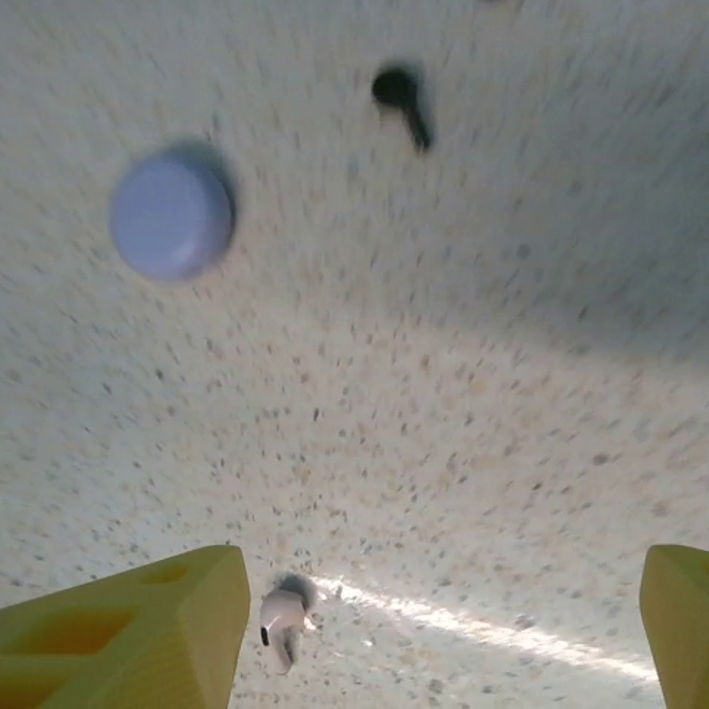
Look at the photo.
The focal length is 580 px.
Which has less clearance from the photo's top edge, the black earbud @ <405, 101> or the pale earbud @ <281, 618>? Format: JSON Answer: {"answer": "the black earbud"}
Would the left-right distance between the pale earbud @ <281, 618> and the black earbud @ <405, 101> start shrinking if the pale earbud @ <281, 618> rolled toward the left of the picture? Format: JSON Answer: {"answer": "no"}
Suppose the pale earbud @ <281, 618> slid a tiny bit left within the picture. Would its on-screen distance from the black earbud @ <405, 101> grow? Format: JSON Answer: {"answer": "yes"}
